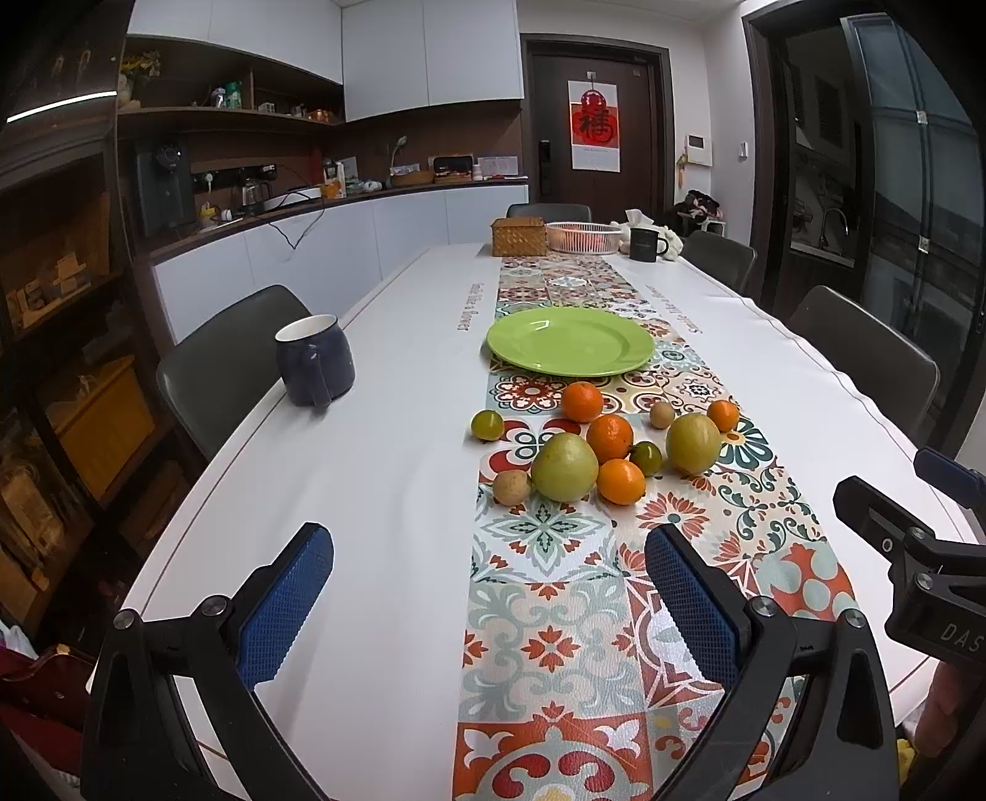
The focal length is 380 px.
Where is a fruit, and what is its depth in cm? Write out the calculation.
Position in the image: (566, 468)
Opposite edges: (548, 497), (583, 440)
Size in the image = √((583 − 548)² + (497 − 440)²) = 67 px
Physical size ≈ 4.6 cm
Distance from the camera = focal length × physical size ÷ size in the image = 380 × 4.6 ÷ 67 = 26.1 cm
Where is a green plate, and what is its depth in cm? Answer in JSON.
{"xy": [556, 340], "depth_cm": 49.4}
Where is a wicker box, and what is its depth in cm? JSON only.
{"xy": [515, 235], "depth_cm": 98.0}
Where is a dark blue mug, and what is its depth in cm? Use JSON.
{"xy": [316, 368], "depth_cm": 35.8}
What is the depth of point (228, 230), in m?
0.816
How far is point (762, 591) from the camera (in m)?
0.185
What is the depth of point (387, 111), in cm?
151.6
